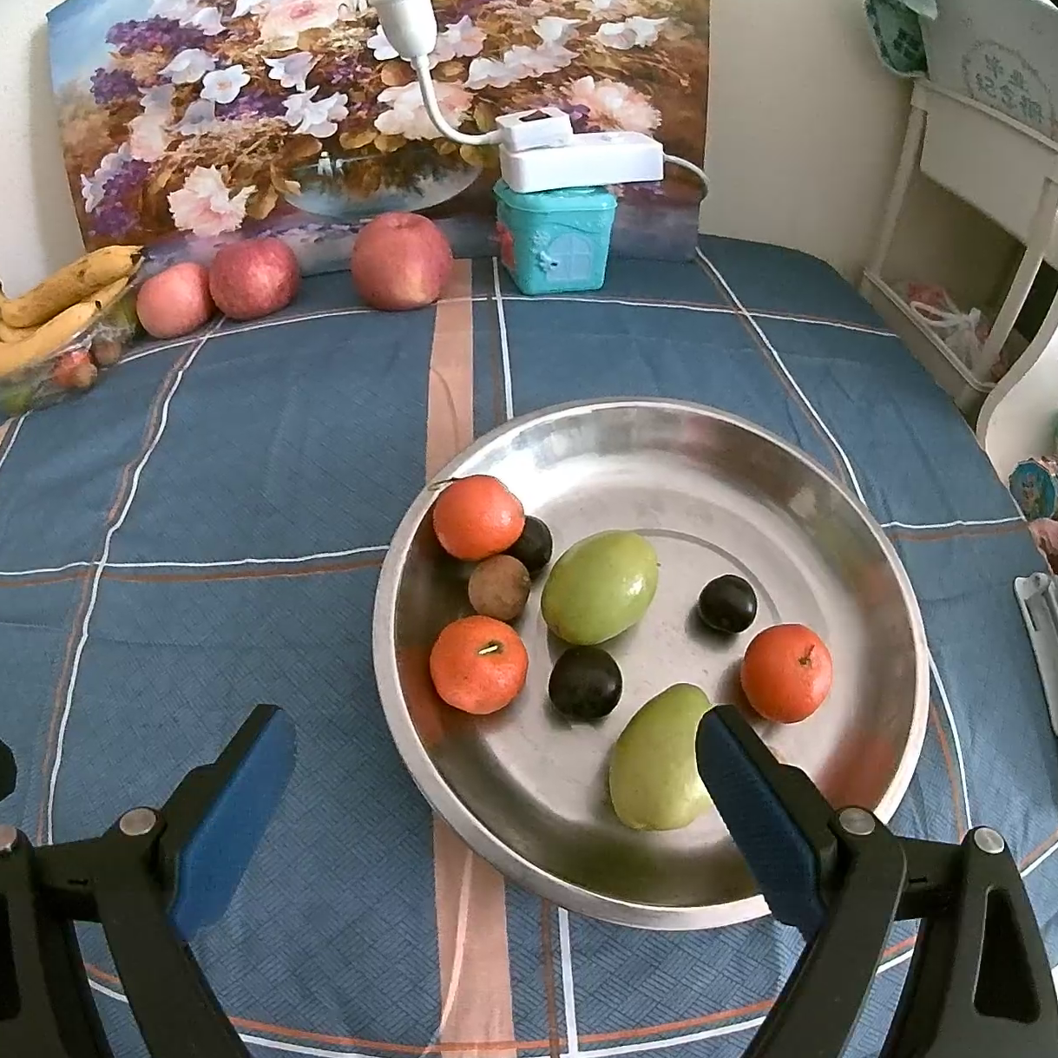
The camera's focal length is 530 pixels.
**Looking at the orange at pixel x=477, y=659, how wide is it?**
36 mm

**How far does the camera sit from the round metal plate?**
257 mm

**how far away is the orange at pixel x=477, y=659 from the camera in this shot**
187 mm

